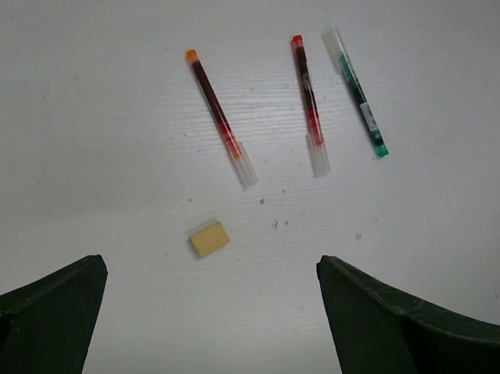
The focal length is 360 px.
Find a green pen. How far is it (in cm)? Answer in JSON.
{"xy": [331, 36], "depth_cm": 36.6}
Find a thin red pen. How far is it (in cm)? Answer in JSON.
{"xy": [319, 157], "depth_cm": 36.1}
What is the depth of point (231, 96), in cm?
34.9
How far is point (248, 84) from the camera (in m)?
0.352
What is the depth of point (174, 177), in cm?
34.0
